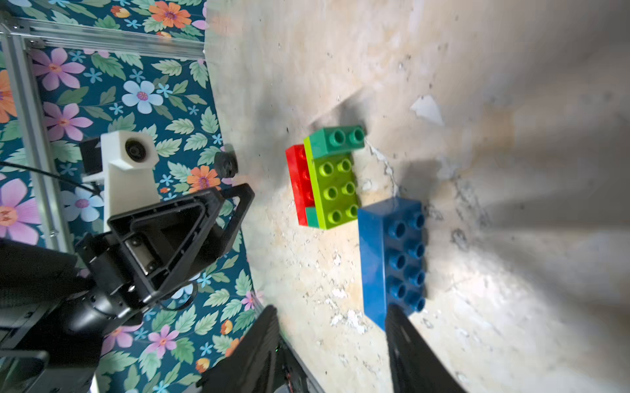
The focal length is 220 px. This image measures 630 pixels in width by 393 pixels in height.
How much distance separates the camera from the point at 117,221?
0.527 ft

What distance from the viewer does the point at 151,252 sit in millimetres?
162

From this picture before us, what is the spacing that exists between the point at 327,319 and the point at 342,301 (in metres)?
0.054

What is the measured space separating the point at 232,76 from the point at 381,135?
40.6 centimetres

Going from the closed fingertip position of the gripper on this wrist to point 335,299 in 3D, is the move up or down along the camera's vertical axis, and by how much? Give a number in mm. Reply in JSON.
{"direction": "down", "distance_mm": 56}

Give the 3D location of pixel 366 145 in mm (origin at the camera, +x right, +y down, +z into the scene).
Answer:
(28, -30, 151)

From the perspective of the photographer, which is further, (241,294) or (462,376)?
(241,294)

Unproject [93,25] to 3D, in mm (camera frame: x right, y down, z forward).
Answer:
(-579, -386, 548)

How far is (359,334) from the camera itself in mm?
206

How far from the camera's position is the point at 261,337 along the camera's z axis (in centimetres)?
7.3

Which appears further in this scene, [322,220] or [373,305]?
[322,220]

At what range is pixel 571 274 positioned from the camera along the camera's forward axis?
3.04 inches

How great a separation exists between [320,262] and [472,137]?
193 mm

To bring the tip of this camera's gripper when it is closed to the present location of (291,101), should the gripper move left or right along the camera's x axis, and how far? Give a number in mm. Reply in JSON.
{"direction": "left", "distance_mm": 36}

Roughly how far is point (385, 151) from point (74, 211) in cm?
77.6

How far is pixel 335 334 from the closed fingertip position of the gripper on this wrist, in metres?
0.184

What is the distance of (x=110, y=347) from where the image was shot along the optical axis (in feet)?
1.899

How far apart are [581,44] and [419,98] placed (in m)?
0.055

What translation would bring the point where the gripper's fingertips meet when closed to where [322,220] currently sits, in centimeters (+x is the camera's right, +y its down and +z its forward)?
(-0.2, -3.1, 6.1)

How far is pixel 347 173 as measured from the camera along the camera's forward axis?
164mm

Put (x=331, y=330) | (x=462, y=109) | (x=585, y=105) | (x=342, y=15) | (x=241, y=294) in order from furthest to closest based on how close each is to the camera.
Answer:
(x=241, y=294), (x=331, y=330), (x=342, y=15), (x=462, y=109), (x=585, y=105)

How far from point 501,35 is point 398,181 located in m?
0.074

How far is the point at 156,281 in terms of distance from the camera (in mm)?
154

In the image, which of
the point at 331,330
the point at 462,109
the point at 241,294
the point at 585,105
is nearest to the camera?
the point at 585,105

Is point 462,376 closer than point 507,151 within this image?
No

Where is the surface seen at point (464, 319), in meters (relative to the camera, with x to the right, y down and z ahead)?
(0.072, 0.062, 0.115)

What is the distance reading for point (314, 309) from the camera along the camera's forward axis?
11.52 inches
